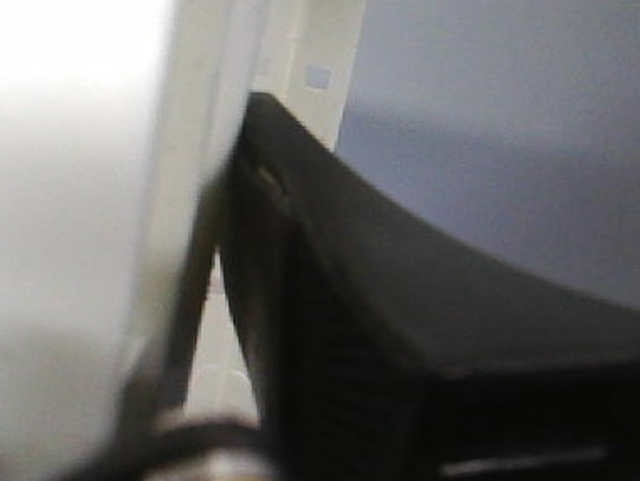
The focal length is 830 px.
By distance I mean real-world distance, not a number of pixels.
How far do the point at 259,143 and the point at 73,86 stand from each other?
0.127 ft

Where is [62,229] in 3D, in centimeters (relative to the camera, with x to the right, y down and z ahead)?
(-2.2, -0.1, 7.2)

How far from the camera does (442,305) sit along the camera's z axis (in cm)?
6.7

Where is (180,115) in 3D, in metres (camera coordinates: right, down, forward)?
(-0.014, -0.013, 0.083)

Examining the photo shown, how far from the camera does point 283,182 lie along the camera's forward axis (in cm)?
9.5

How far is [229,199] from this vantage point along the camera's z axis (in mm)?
117

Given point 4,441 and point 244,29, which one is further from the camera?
point 244,29

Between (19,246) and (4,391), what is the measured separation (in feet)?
0.045

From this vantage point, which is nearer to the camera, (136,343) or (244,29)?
(136,343)

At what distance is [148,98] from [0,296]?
0.073ft

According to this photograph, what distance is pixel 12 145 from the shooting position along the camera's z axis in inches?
2.79

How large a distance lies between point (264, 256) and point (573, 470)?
47 millimetres

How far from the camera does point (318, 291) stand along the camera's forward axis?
0.260ft

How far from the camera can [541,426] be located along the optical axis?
0.198 feet

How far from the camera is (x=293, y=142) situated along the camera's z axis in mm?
107

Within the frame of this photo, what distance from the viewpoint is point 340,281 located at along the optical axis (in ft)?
0.243

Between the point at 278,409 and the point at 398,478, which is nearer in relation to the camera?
the point at 398,478

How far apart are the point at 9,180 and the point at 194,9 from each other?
0.081 ft

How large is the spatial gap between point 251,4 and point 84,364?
0.177 feet

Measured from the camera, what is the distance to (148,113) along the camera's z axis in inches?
2.74

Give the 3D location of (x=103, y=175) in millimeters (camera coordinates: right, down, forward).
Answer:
(-19, -6, 71)
